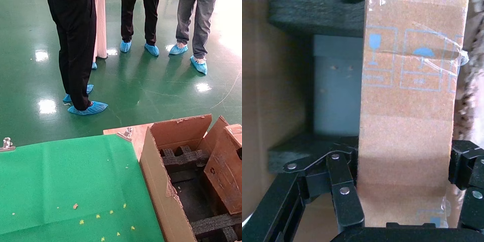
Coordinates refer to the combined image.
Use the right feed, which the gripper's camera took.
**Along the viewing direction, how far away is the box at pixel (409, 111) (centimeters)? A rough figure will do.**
Its depth is about 11 cm.

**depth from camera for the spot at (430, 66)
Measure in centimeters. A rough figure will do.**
Approximately 11 cm.

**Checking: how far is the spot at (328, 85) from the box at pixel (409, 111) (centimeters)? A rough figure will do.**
Around 37 cm, point to point.

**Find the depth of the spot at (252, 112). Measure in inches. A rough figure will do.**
The camera is 14 in from the spot at (252, 112).

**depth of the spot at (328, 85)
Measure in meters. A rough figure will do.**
The spot at (328, 85) sits about 0.46 m away.

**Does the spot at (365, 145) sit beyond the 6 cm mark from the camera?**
Yes.

